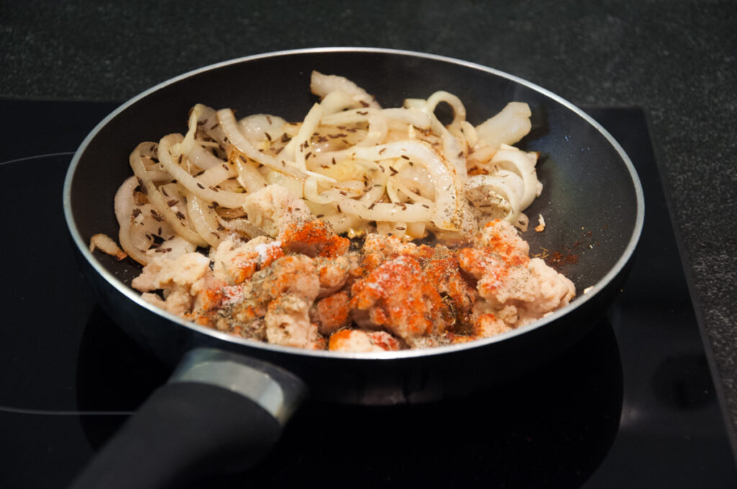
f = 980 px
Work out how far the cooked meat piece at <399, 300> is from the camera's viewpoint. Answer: 38.3 centimeters
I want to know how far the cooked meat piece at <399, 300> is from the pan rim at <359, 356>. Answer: 4.5 centimeters
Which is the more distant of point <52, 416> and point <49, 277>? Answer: point <49, 277>
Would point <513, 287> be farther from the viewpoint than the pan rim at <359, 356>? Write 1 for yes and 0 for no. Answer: 1
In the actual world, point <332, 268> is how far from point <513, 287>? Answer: 7.4 centimeters
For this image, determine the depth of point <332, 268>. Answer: 39.2 centimeters
